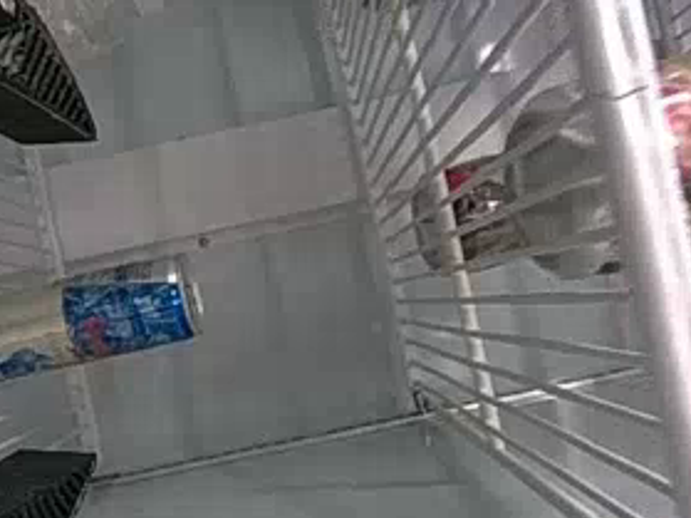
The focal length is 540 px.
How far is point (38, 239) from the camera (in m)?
0.462
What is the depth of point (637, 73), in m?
0.123
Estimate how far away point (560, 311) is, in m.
0.485
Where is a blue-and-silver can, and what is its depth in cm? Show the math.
Location: (120, 311)
Edges: (71, 279), (88, 359)
Size in the image = sqrt((88 - 71)^2 + (359 - 279)^2) = 82 px
True size: about 4.7 cm
Distance = focal length * true size / size in the image = 540 * 4.7 / 82 = 31.0 cm
